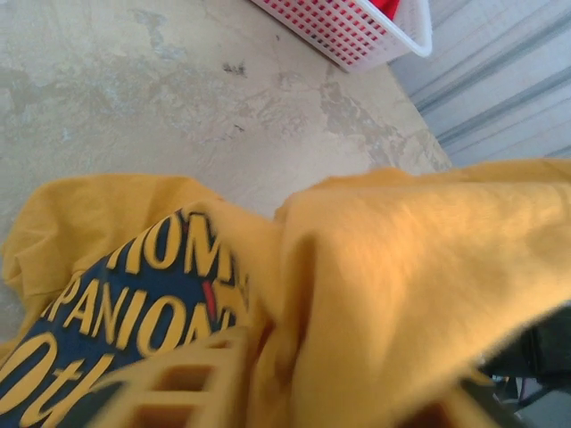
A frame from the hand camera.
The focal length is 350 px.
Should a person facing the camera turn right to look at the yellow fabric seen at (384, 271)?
no
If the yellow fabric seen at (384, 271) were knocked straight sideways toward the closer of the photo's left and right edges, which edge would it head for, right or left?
right
